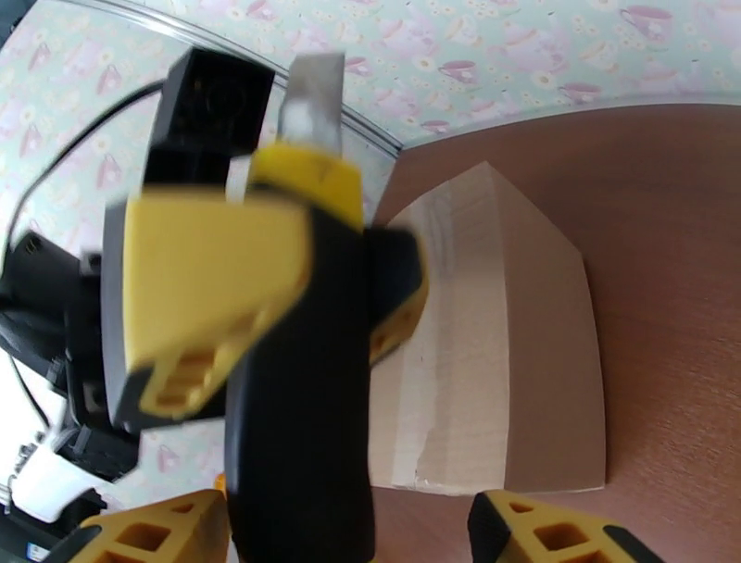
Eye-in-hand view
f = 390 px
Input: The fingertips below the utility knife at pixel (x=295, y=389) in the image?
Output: yes
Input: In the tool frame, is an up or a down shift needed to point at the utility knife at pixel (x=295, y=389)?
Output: up
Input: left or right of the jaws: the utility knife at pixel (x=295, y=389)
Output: left
